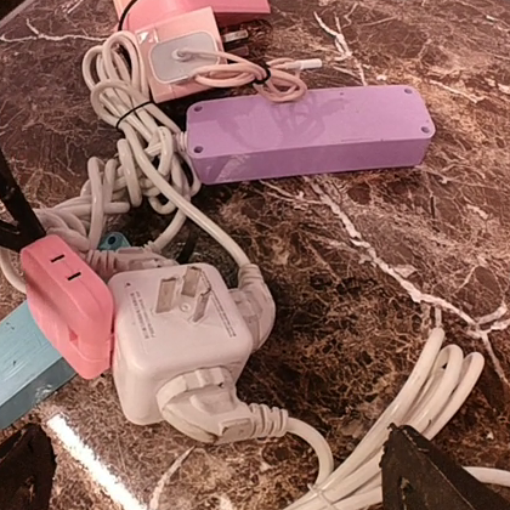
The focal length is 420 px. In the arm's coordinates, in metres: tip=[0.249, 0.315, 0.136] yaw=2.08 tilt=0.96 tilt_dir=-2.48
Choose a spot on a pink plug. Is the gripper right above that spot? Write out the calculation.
Pink plug: pixel (72, 302)
Where the gripper would land: (271, 450)
Error right in the picture ≈ -0.071 m
Error up in the picture ≈ 0.058 m
Picture right, in the arm's axes = (cos(yaw), sin(yaw)) = (cos(2.08), sin(2.08)) = (-0.487, 0.873)
Picture up, in the arm's axes = (-sin(yaw), cos(yaw)) = (-0.873, -0.487)
Move = error right × picture right + error up × picture up = -0.071 × (-0.487, 0.873) + 0.058 × (-0.873, -0.487) = (-0.016, -0.090) m
Target = tip + move = (0.249, 0.315) + (-0.016, -0.090) = (0.233, 0.225) m
Distance to move = √((-0.016)² + (-0.090)²) = 0.091 m
Lined up (within 0.02 m)? 0.091 ≥ 0.02, so no
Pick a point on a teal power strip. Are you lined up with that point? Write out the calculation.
Teal power strip: pixel (12, 369)
Where the gripper would land: (271, 450)
Error right in the picture ≈ -0.151 m
Error up in the picture ≈ 0.041 m
Picture right, in the arm's axes = (cos(yaw), sin(yaw)) = (cos(2.08), sin(2.08)) = (-0.487, 0.873)
Picture up, in the arm's axes = (-sin(yaw), cos(yaw)) = (-0.873, -0.487)
Move = error right × picture right + error up × picture up = -0.151 × (-0.487, 0.873) + 0.041 × (-0.873, -0.487) = (0.038, -0.152) m
Target = tip + move = (0.249, 0.315) + (0.038, -0.152) = (0.287, 0.163) m
Distance to move = √(0.038² + (-0.152)²) = 0.157 m
Lined up (within 0.02 m)? 0.157 ≥ 0.02, so no
